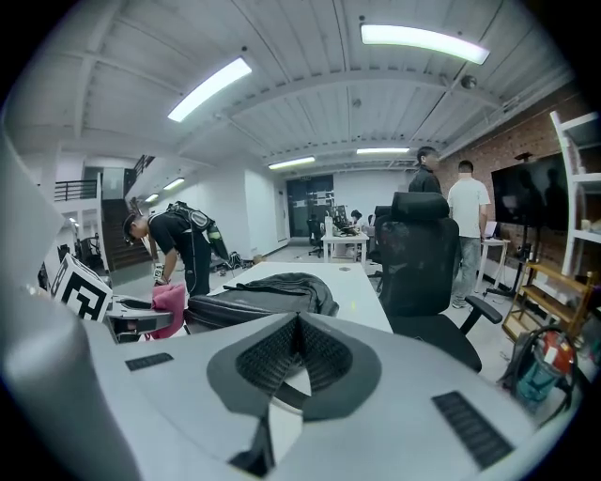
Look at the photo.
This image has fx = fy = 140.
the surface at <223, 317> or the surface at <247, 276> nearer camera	the surface at <223, 317>
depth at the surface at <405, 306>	66 centimetres
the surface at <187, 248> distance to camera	103 centimetres
